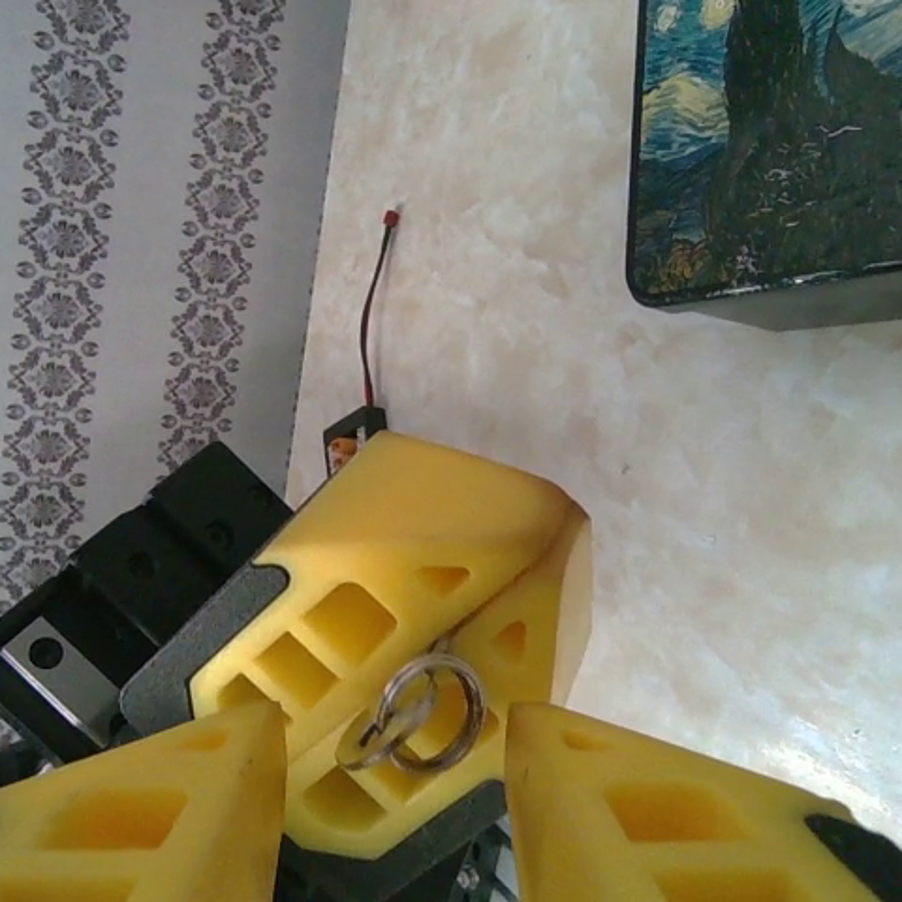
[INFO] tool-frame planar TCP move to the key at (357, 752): 0.5 centimeters left / 1.1 centimeters down
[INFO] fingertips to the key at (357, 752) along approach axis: 0.8 centimeters
